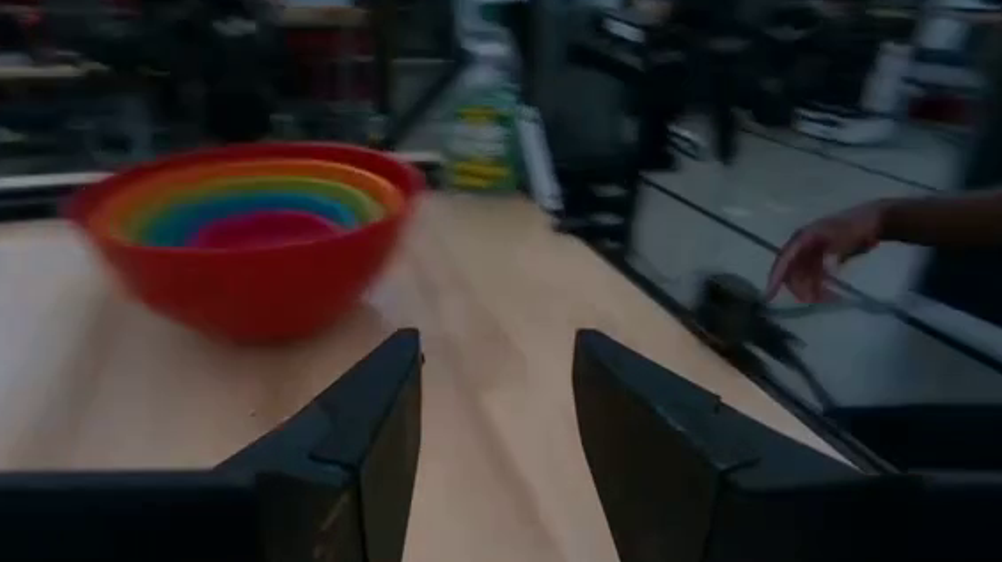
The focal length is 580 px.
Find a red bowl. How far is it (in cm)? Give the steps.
Location: (254, 295)
Edges: (91, 241), (396, 241)
Size in the image = 396 − 91 = 305 px
Real size ≈ 19.4 cm
Depth = focal length × real size / size in the image = 580 × 19.4 / 305 = 36.9 cm
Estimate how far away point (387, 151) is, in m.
0.79
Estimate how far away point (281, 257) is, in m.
0.35
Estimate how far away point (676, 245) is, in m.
2.29
